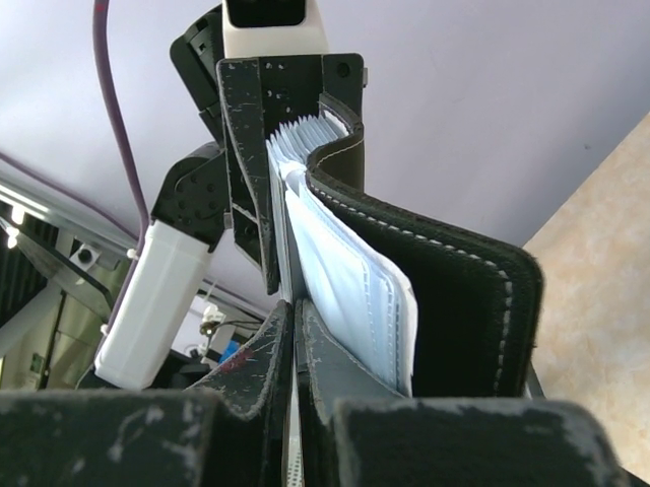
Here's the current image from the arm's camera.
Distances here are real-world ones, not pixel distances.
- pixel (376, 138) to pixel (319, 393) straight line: 23.1 inches.
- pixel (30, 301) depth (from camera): 161.8 inches.
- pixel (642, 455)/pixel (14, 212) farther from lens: Pixel (14, 212).
